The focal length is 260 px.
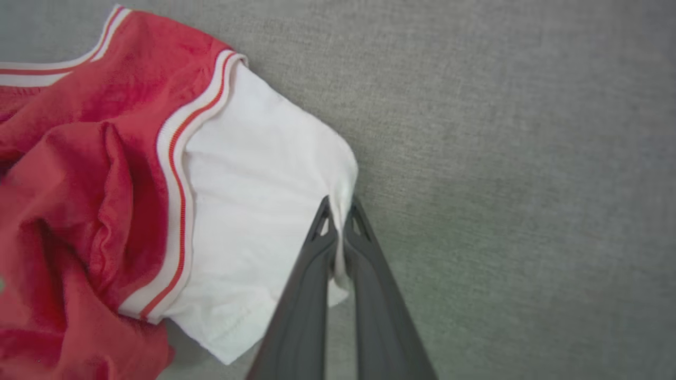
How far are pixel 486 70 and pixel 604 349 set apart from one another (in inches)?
5.30

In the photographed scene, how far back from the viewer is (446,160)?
11.8 cm

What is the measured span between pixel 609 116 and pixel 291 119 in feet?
0.47

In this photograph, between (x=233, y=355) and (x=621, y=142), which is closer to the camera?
(x=621, y=142)

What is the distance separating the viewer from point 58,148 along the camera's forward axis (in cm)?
11.8

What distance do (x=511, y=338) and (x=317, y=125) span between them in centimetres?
13.1

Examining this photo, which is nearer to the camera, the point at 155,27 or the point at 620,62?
the point at 620,62

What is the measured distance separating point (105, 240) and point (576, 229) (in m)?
0.21

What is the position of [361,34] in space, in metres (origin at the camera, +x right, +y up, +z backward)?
(0.013, 0.078, -0.131)

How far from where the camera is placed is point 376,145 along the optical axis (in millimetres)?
124

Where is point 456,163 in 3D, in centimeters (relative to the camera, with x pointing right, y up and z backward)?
(5.5, 1.1, -11.7)

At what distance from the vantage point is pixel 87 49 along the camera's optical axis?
17.1 cm

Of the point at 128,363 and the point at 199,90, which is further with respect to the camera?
the point at 199,90

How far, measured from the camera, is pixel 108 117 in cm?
14.6

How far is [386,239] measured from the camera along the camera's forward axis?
122 mm

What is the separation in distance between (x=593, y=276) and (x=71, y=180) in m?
0.23

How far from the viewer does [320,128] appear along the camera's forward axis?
124mm

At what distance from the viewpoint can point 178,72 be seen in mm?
143

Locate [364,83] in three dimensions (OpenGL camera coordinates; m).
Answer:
(0.014, 0.052, -0.128)

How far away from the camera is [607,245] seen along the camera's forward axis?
10.5 cm

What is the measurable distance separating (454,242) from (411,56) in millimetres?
91

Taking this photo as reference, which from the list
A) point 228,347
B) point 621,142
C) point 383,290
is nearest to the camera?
point 383,290

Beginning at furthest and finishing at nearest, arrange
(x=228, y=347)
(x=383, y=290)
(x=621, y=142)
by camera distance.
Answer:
(x=228, y=347)
(x=621, y=142)
(x=383, y=290)
